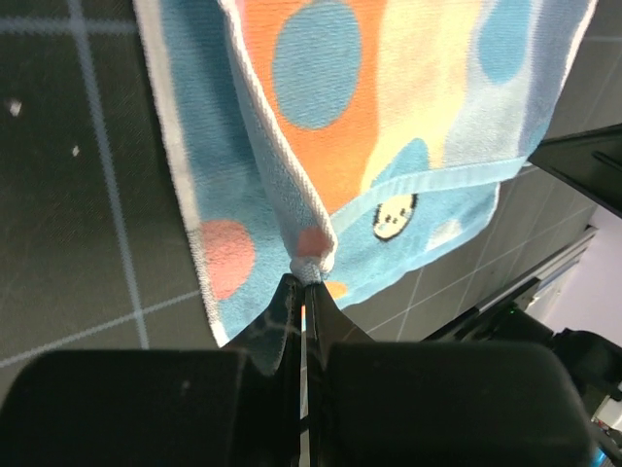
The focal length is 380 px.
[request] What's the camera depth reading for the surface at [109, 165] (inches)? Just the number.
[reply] 4.9
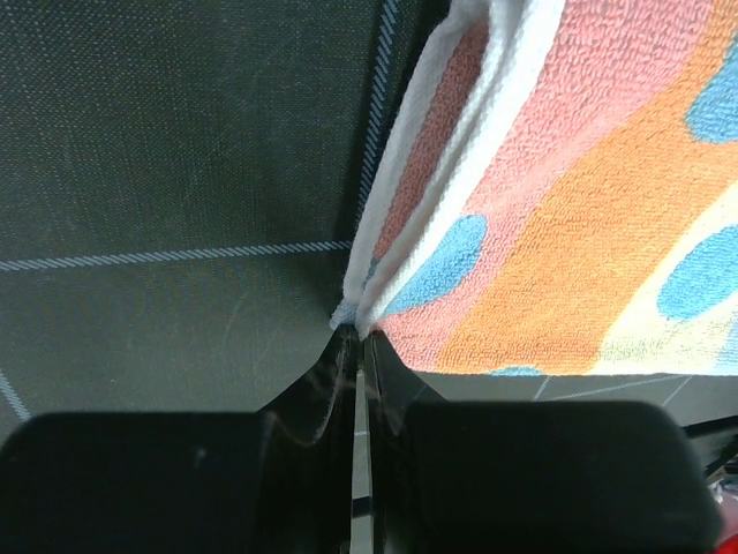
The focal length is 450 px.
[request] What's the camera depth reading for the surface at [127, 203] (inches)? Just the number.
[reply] 4.1
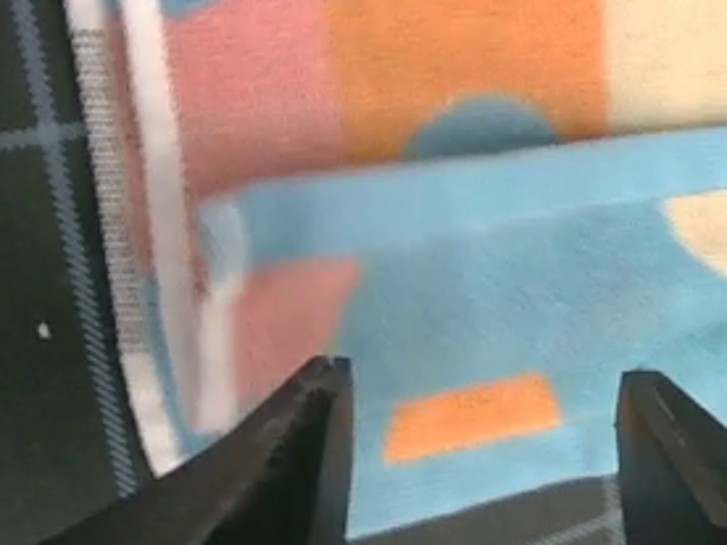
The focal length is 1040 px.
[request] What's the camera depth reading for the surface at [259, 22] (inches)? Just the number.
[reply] 7.8
